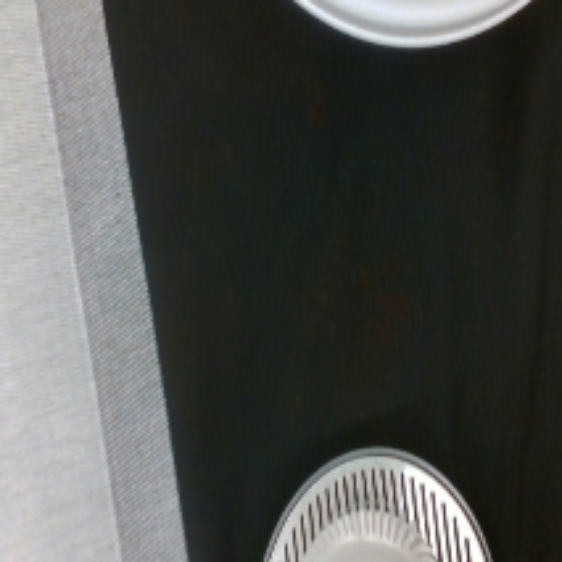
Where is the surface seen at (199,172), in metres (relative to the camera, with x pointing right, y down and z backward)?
(-0.052, -0.046, -0.415)

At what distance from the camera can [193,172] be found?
415mm

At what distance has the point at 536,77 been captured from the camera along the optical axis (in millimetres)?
414

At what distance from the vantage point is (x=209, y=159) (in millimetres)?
415

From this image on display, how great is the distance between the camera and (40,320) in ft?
1.37

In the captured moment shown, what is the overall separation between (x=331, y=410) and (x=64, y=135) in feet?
0.68

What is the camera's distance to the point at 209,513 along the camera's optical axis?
41.6cm

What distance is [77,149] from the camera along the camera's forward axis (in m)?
0.42

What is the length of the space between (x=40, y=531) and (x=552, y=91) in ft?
1.23

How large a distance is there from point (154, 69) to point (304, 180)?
0.349 feet

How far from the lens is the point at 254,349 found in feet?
1.36

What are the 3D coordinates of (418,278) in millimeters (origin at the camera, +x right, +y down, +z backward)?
(88, -1, -415)

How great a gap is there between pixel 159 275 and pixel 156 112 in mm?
70

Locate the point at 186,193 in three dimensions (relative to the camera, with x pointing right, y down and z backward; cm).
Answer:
(-6.1, -3.7, -41.6)

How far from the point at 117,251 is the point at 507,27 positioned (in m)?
0.27

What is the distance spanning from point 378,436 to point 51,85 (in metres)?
0.26

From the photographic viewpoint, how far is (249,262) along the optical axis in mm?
415

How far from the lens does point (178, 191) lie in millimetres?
416
